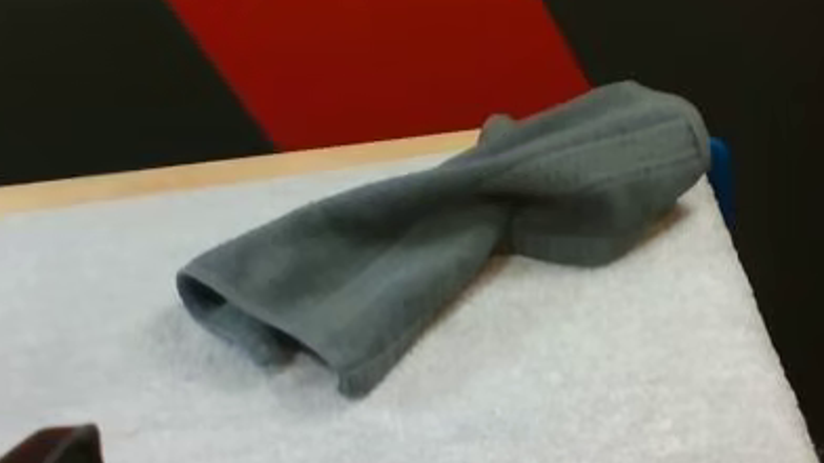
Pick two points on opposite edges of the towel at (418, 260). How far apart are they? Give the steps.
Actual size ≈ 28.6 cm
Endpoints: (238, 345), (702, 127)
Size in the image = √((702 − 238)² + (345 − 127)²) = 513 px
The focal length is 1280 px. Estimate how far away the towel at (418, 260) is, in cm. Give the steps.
Distance = focal length × actual size ÷ size in the image = 1280 × 28.6 ÷ 513 = 71.4 cm
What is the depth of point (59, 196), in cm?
84.5
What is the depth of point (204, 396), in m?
0.65
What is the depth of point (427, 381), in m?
0.64
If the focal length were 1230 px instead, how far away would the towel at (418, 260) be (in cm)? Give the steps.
Distance = focal length × actual size ÷ size in the image = 1230 × 28.6 ÷ 513 = 68.6 cm
